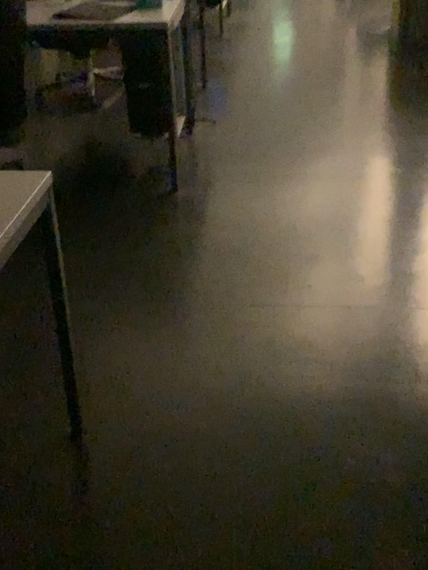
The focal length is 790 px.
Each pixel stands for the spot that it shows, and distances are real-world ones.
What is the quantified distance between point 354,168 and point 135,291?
1.39 metres

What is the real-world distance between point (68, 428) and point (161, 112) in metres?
1.84

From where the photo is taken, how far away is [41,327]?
2.56m

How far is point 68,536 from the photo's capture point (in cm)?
181

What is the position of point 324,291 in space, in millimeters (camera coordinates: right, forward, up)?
(376, 2691, -20)

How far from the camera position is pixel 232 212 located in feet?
10.7

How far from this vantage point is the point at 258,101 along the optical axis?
14.8 ft

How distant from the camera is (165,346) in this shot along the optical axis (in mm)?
2443

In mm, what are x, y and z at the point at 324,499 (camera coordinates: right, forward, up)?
(259, 1878, -499)

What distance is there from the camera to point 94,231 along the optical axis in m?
3.15

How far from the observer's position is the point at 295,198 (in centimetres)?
336

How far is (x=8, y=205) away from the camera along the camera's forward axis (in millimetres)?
1605

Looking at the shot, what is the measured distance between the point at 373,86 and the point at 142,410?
3.15 metres

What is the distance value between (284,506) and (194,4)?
2760 millimetres

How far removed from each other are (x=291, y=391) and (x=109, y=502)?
24.0 inches

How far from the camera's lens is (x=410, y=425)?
82.3 inches

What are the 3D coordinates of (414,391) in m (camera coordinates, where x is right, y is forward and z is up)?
(0.55, 2.21, -0.29)
